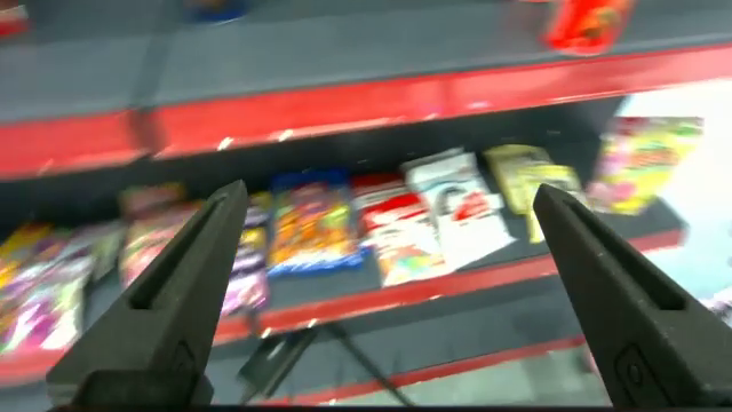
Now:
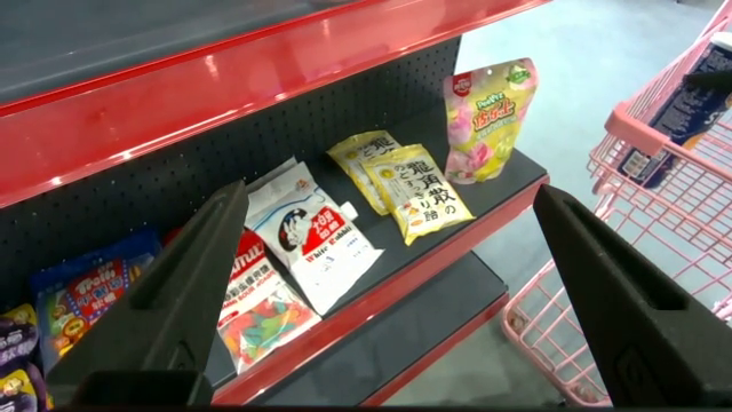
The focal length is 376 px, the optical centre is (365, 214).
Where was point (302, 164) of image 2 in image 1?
[469, 154]
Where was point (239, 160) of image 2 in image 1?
[420, 138]
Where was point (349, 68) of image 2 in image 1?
[574, 97]
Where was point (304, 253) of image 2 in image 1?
[453, 220]
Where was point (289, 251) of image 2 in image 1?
[441, 215]
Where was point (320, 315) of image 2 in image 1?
[455, 268]
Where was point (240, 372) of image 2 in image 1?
[383, 287]
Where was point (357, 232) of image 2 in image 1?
[499, 219]
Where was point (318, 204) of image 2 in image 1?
[472, 188]
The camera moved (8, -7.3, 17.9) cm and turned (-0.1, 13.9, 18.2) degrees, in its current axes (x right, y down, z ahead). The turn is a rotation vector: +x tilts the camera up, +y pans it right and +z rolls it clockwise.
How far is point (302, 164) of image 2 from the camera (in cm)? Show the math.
In image 1: (469, 154)
Lens distortion: small
Corrected for the turn = (469, 154) rotated by (0.1, -13.9, -18.2) degrees = (354, 141)
Disparity in x = 354 - 302 = 52 px
Pixels from centre = 354 - 365 = -11 px
Depth = (focal length * move right - pixels from centre * move ahead) / disparity = (376 * 8 - (-11) * 17.9) / 52 = (3008 - (-196.9)) / 52 = 3204.9 / 52 = 61.6 cm
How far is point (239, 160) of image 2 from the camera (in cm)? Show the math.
In image 1: (420, 138)
Lens distortion: small
Corrected for the turn = (420, 138) rotated by (0.1, -13.9, -18.2) degrees = (303, 138)
Disparity in x = 303 - 239 = 64 px
Pixels from centre = 303 - 365 = -62 px
Depth = (focal length * move right - pixels from centre * move ahead) / disparity = (376 * 8 - (-62) * 17.9) / 64 = (3008 - (-1109.8)) / 64 = 4117.8 / 64 = 64.3 cm
